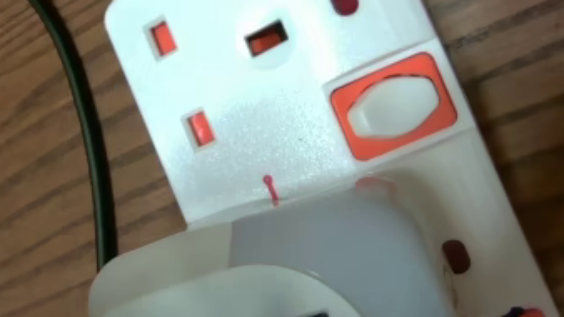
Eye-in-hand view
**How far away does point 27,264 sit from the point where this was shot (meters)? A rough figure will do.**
Looks like 0.17 m.

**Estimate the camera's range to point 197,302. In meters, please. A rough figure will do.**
Roughly 0.09 m.

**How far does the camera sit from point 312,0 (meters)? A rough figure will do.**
I'd say 0.11 m.

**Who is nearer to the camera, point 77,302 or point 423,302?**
Point 423,302 sits closer.

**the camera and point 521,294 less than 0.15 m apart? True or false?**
True.

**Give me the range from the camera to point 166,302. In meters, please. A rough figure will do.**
Looks like 0.09 m.

